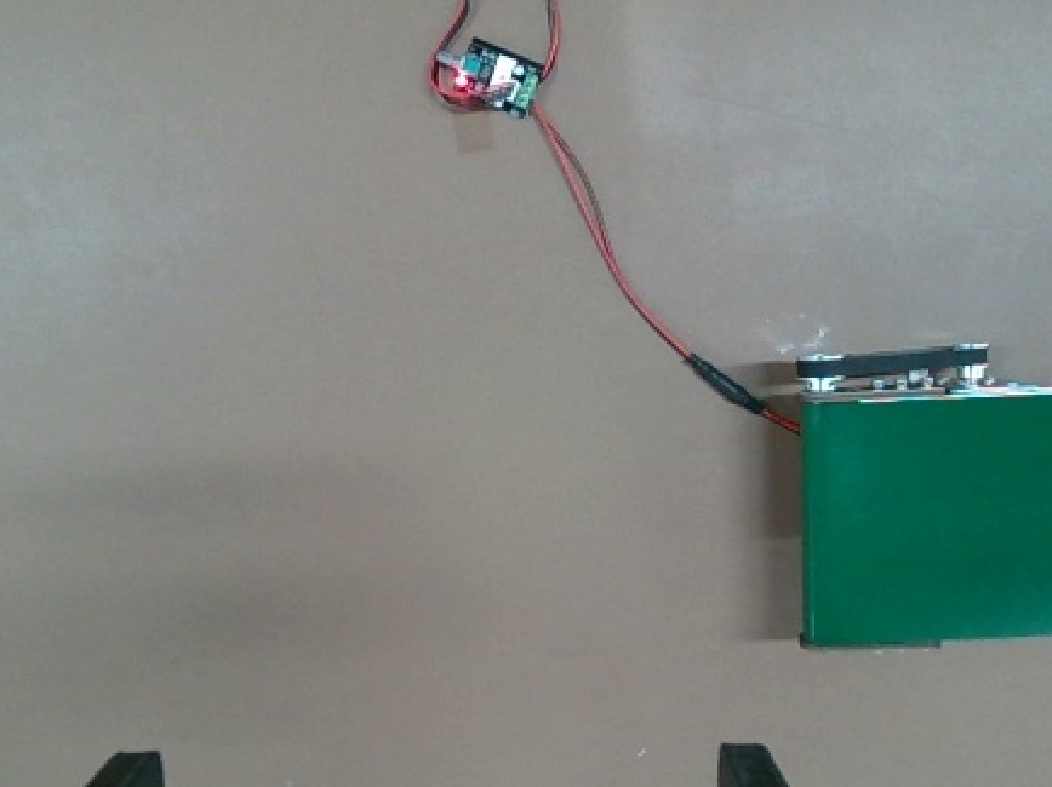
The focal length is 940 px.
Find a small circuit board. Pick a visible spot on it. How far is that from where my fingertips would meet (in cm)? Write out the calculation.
Where the fingertips would meet: at (448, 769), depth ~ 16.4 cm
Small circuit board: at (495, 76), depth ~ 58.4 cm
Forward = object depth - fingertip depth = 58.4 - 16.4 = 42.0 cm
Right of the fingertips ~ 0.3 cm
Down from the fingertips ~ -27.3 cm
Total distance = sqrt(forward**2 + right**2 + down**2) = sqrt(42.0**2 + 0.3**2 + (-27.3)**2) = 50.1 cm
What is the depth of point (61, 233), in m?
0.62
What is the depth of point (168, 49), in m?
0.60
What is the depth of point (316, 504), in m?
0.64
